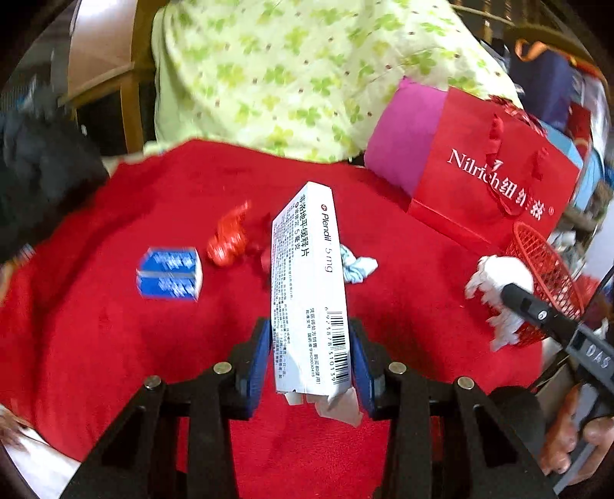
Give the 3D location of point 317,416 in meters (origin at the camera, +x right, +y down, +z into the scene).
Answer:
(0.011, 0.151, 0.198)

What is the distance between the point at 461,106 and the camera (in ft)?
0.971

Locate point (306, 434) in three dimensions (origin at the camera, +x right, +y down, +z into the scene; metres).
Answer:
(0.000, 0.164, 0.184)

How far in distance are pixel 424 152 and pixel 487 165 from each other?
0.188m

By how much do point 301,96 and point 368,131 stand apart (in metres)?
0.317

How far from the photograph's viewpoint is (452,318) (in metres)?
0.298

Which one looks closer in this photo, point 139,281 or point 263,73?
point 139,281

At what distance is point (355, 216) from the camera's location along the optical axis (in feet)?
1.556

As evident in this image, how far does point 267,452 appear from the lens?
0.168 m

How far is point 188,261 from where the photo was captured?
0.303m

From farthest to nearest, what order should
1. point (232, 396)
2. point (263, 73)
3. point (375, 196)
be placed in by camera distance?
point (263, 73) > point (375, 196) > point (232, 396)

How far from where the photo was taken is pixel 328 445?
0.175 m

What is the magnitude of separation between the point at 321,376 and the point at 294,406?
5.96 inches

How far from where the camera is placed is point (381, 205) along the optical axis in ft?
1.709

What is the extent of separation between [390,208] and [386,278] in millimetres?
241

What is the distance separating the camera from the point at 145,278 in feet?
0.888

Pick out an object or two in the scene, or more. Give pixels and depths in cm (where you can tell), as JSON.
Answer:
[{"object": "red gift bag", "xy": [491, 169], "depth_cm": 32.0}, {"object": "crumpled red wrapper", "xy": [228, 240], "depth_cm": 34.7}, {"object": "pale blue scrap", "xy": [358, 266], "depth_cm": 32.0}, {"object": "red cloth", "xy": [114, 346], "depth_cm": 22.1}, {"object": "red mesh basket", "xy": [544, 268]}, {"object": "blue-and-white carton", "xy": [169, 273], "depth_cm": 28.3}]

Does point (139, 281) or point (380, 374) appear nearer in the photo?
point (380, 374)
